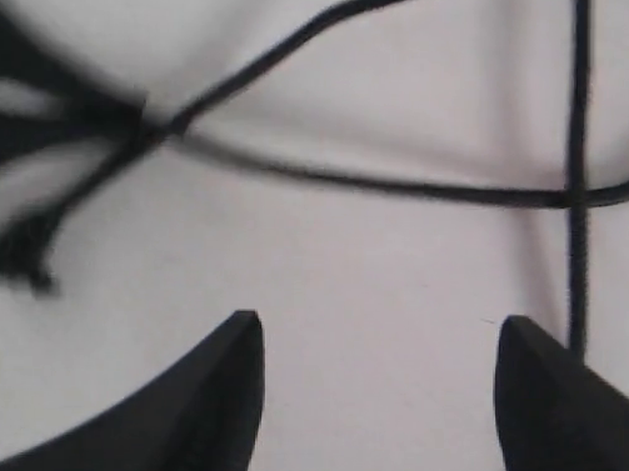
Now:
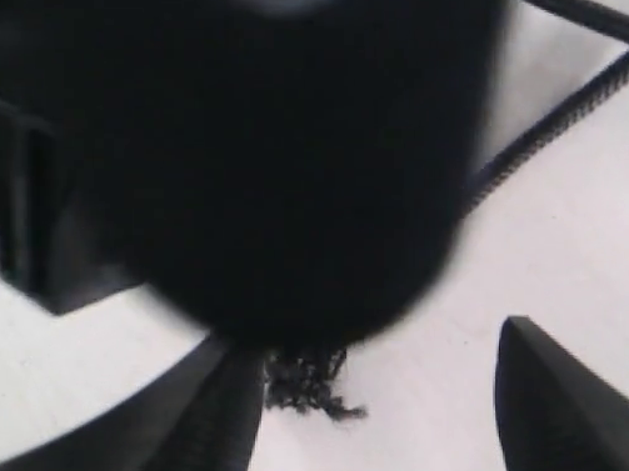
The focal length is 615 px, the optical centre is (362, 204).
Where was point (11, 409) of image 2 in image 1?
out of view
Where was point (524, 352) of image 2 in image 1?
on the gripper
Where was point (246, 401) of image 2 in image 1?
on the gripper
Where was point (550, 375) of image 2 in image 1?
on the gripper
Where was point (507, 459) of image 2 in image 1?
on the gripper
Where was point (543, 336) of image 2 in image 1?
on the gripper
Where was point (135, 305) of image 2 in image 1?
out of view
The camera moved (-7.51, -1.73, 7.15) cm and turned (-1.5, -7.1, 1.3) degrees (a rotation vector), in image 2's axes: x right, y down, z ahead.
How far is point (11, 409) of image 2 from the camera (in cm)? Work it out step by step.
In image 1: out of view, so can't triangulate
Estimated depth ≈ 20.1 cm
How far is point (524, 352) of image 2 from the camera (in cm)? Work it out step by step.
In image 1: it moves with the camera, so can't triangulate
Estimated depth ≈ 10.1 cm
